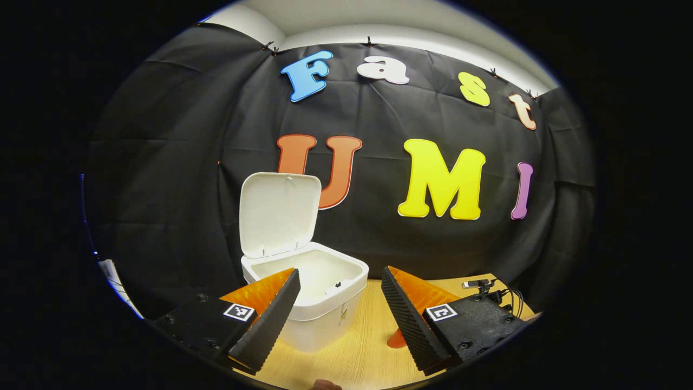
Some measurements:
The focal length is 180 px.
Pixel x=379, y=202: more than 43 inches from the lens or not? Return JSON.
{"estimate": false}
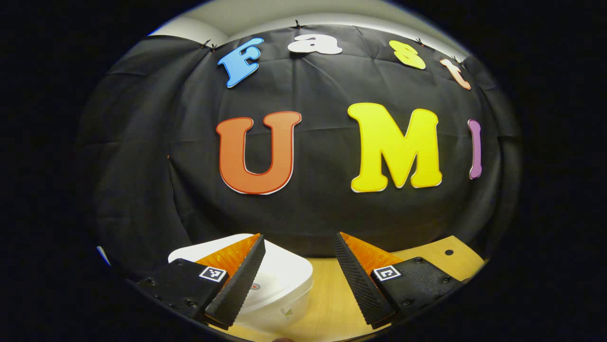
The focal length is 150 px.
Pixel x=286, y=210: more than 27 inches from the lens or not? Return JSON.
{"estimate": false}
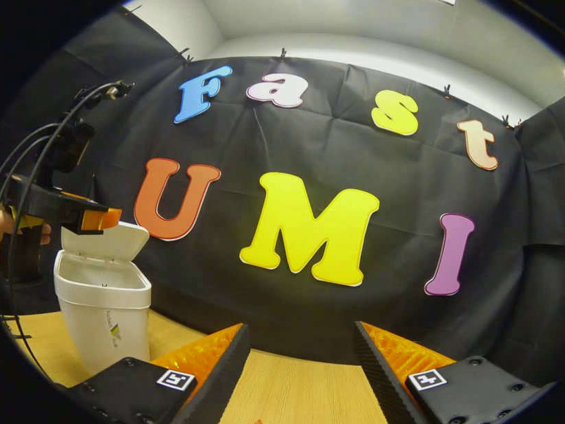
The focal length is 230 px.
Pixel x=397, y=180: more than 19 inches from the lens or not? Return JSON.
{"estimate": true}
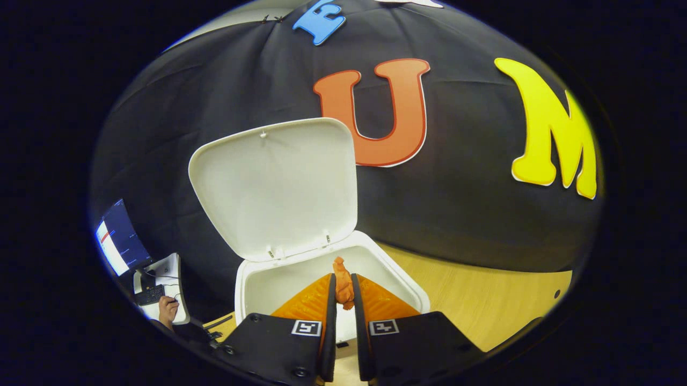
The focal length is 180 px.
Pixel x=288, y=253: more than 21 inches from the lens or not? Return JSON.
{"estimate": false}
